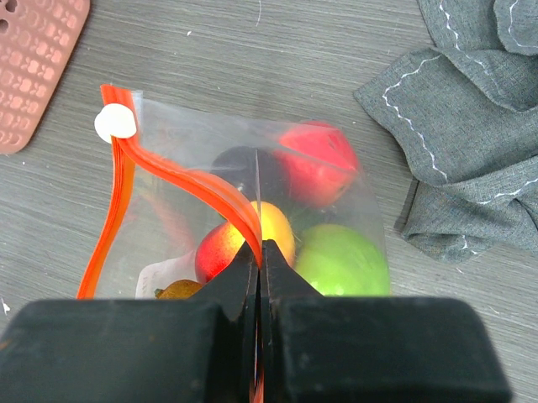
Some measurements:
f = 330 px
Prompt: Going by the picture alone, is the grey cloth at (456, 101) up or down from the red fruit at (320, 178)? One word.
Response: Up

Prompt: Imagine someone sliding the grey cloth at (456, 101) over to the red fruit at (320, 178). Right or left, in the image?
Response: Left

Prompt: The red fruit at (320, 178) wider than 3 centimeters?
Response: Yes

